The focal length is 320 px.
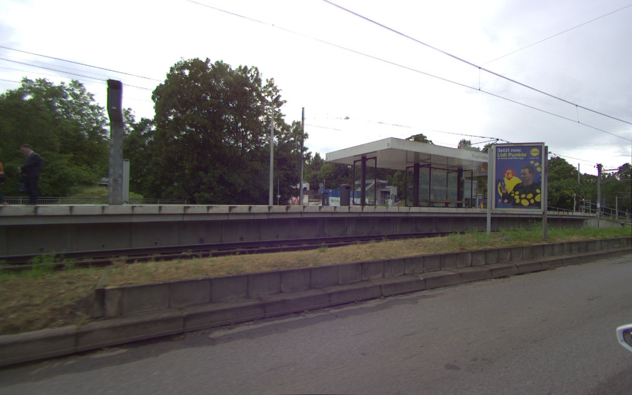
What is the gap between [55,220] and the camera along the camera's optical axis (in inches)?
285

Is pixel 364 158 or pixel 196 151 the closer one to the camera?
pixel 364 158

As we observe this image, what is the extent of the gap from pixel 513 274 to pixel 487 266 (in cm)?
60

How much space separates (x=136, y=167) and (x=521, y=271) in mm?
31360

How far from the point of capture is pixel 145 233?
870 centimetres

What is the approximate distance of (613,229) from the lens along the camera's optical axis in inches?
482

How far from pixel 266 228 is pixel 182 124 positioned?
2141cm

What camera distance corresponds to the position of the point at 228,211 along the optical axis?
9.24 m

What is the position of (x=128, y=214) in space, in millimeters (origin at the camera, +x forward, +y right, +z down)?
(7963, -4658, 355)

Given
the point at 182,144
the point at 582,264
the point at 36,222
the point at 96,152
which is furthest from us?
the point at 96,152

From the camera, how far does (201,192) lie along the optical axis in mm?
30008

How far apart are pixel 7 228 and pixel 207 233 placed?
437 cm

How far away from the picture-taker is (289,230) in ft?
35.9

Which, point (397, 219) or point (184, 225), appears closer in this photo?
point (184, 225)

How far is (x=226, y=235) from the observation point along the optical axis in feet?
32.3

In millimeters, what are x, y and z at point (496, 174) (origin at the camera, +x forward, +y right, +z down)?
(9444, 5186, -698)

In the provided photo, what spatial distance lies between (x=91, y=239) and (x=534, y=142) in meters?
12.1

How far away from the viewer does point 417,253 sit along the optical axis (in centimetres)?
625

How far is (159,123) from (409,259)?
1304 inches

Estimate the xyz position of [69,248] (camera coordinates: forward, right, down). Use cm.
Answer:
(786, -602, 112)

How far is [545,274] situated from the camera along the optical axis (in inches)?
274

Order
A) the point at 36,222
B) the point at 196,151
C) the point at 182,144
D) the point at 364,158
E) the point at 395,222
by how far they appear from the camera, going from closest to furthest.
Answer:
1. the point at 36,222
2. the point at 395,222
3. the point at 364,158
4. the point at 182,144
5. the point at 196,151
